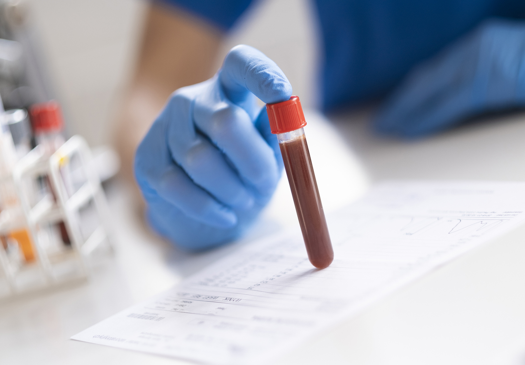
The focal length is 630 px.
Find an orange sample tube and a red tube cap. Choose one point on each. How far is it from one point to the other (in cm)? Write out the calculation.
Orange sample tube: pixel (302, 178), depth ≈ 35.6 cm
Red tube cap: pixel (285, 116), depth ≈ 34.4 cm
Gap in the image plane ≈ 3.5 cm
Depth gap = 35.6 - 34.4 = 1.2 cm
Distance = sqrt(gap in the image plane^2 + depth gap^2) = sqrt(3.5^2 + 1.2^2) = 3.7 cm
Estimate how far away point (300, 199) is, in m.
0.358
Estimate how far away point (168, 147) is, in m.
0.447
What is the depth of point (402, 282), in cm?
32.3
